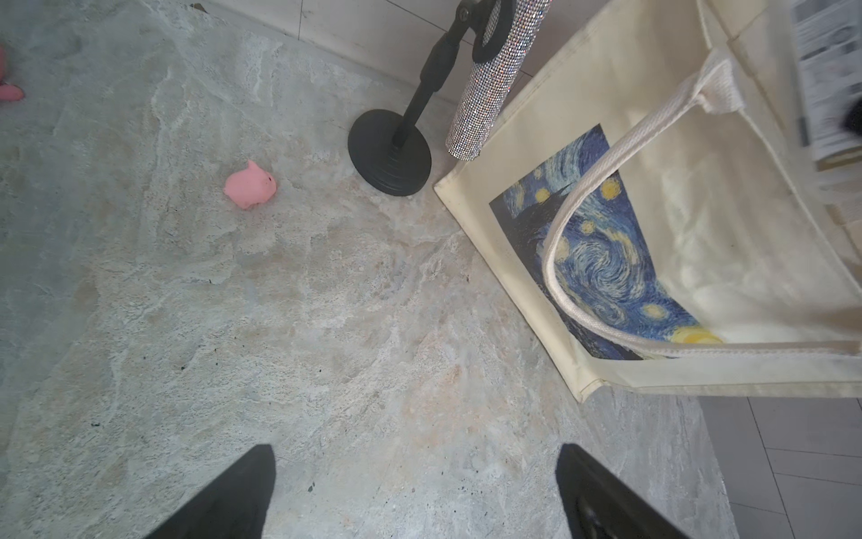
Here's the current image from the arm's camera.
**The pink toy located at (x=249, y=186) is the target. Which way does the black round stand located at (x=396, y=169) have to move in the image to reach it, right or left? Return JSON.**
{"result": "left"}

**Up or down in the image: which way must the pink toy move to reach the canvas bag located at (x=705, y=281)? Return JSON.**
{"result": "down"}

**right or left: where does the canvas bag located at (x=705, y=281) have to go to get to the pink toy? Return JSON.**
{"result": "left"}

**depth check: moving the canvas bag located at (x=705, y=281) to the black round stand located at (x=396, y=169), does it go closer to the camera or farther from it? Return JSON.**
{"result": "farther"}

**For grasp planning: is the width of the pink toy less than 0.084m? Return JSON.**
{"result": true}

